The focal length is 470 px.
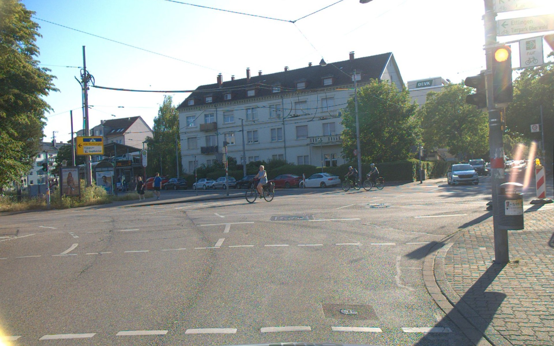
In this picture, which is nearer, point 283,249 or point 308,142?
point 283,249

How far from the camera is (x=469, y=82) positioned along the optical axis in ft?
24.4

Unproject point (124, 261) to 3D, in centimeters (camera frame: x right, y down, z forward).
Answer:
(-284, 157, 845)

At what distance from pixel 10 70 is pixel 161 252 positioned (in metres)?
28.1

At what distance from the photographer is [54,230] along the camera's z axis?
14.0m

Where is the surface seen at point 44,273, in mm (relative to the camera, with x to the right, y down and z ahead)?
(-3856, 1606, 7577)

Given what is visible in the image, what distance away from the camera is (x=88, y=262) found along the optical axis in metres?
8.34

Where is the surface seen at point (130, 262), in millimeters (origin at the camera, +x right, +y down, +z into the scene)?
(-2640, 1545, 8164)

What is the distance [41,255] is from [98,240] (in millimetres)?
2008

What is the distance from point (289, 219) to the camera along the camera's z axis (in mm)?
13684

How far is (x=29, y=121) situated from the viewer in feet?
119

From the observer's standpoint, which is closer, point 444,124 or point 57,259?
point 57,259

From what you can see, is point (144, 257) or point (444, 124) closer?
point (144, 257)

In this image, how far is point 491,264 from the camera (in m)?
6.96

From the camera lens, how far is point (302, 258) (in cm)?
805

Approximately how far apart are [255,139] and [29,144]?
4087 centimetres

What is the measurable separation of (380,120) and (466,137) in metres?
34.8

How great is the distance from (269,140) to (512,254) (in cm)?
6608

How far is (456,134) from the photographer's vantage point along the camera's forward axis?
77.6 m

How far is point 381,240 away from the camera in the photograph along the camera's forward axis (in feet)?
31.6

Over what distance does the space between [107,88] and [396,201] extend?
2267 centimetres

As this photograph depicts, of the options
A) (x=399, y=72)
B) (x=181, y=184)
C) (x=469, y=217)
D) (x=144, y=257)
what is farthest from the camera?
(x=399, y=72)

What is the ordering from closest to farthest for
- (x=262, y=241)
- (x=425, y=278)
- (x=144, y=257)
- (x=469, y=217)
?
1. (x=425, y=278)
2. (x=144, y=257)
3. (x=262, y=241)
4. (x=469, y=217)
